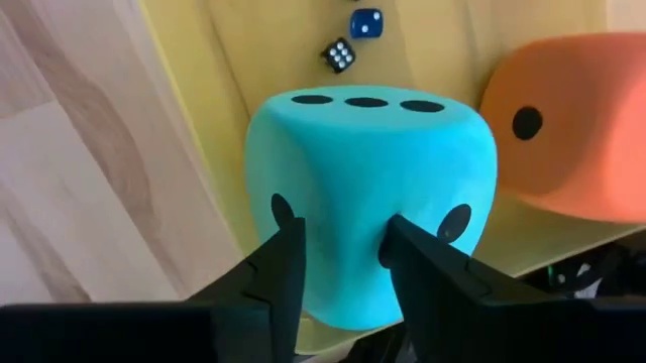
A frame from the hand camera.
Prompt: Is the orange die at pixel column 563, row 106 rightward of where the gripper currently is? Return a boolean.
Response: True

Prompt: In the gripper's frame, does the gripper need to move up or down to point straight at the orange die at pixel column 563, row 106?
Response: up

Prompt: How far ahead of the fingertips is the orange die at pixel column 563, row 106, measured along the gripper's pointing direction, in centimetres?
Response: 4.8

